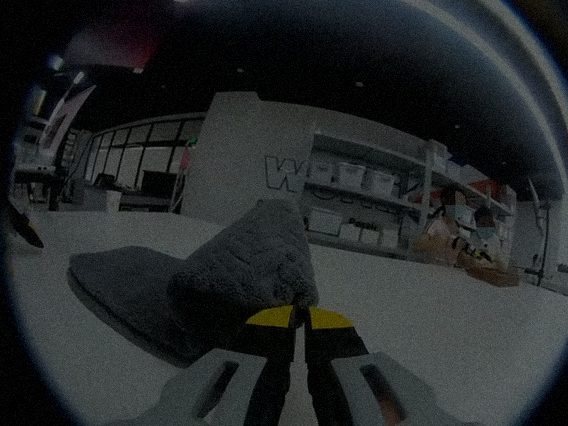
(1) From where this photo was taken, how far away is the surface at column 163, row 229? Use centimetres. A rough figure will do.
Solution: 50cm
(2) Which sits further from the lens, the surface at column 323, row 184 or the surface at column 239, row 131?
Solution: the surface at column 239, row 131
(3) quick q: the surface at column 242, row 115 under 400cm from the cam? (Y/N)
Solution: Y
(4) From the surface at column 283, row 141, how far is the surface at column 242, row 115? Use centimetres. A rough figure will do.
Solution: 78cm
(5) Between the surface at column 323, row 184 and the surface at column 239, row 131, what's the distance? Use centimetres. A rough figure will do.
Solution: 157cm
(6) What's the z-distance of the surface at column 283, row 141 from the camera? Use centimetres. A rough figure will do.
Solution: 255cm
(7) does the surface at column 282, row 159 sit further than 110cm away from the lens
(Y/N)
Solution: Y
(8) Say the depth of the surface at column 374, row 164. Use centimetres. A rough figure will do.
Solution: 251cm
